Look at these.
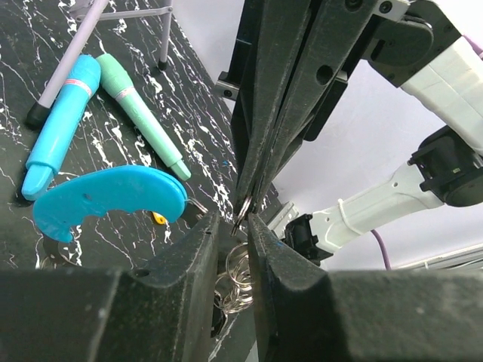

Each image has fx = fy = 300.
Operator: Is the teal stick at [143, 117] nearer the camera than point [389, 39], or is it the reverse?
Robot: point [389, 39]
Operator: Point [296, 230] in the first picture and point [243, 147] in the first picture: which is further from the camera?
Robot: point [296, 230] in the first picture
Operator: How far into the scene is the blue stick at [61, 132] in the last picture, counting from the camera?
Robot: 345 mm
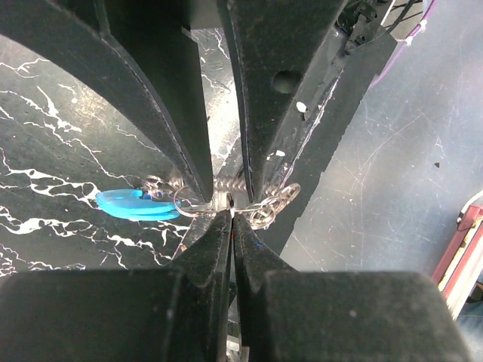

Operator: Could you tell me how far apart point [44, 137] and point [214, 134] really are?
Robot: 203 mm
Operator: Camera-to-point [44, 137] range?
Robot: 339 mm
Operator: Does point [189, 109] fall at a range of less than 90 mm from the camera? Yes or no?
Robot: no
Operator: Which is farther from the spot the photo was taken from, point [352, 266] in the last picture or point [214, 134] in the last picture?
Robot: point [352, 266] in the last picture
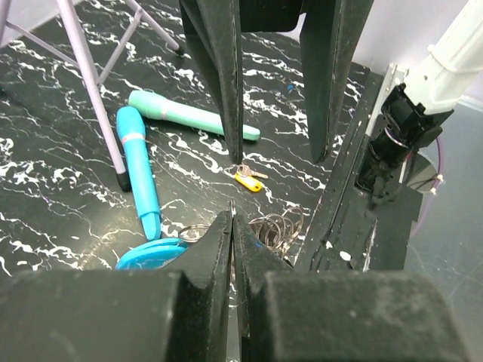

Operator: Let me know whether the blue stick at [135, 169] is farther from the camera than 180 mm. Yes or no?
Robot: yes
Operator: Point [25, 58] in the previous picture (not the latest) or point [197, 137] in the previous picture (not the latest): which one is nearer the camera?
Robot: point [197, 137] in the previous picture (not the latest)
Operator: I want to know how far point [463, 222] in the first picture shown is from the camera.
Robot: 690 mm
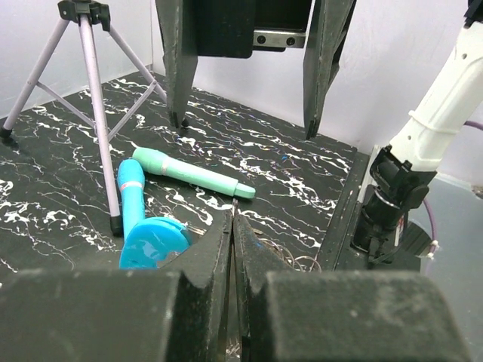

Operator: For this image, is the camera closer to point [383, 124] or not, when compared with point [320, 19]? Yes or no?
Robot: no
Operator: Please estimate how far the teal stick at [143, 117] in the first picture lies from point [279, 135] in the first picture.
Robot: 381 mm
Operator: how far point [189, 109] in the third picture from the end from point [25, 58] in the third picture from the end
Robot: 317 mm
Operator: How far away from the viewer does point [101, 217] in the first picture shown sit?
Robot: 371 mm
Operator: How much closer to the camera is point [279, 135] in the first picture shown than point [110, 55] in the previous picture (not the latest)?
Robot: 475 mm
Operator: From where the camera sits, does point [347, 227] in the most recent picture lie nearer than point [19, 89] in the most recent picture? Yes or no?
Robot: yes
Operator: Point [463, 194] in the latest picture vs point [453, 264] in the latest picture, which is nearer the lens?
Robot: point [453, 264] in the latest picture
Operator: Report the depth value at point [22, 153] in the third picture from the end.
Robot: 334 mm
